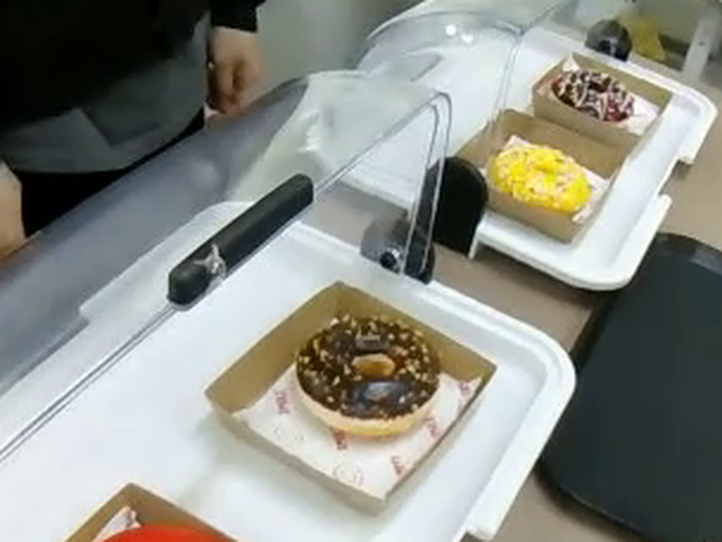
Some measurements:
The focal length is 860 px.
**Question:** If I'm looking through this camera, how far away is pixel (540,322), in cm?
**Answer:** 64.7 centimetres

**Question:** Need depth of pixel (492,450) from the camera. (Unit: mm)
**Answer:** 532 millimetres

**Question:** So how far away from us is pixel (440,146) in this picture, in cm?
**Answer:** 55.6 centimetres

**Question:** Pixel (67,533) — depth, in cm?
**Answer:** 44.6 centimetres

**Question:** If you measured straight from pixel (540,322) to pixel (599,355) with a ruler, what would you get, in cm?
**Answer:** 5.2 centimetres

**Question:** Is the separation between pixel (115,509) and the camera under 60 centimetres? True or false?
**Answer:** true

